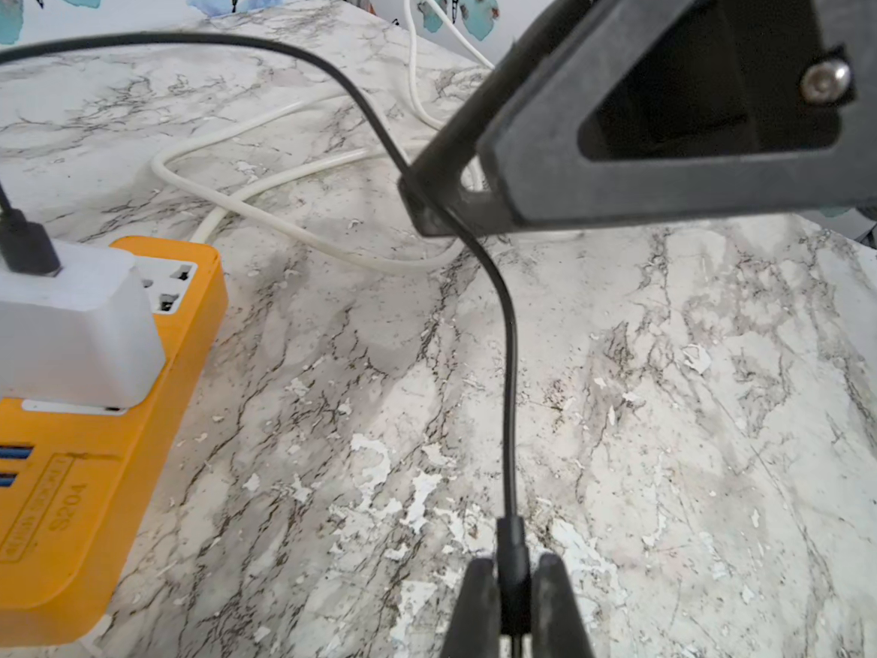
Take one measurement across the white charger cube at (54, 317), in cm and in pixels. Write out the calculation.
True size: about 5.7 cm
Edges: (42, 401), (66, 241)
Size in pixels = sqrt((66 - 42)^2 + (401 - 241)^2) = 162 px
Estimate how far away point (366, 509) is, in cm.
21.8
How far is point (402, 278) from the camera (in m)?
0.321
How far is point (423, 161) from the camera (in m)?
0.109
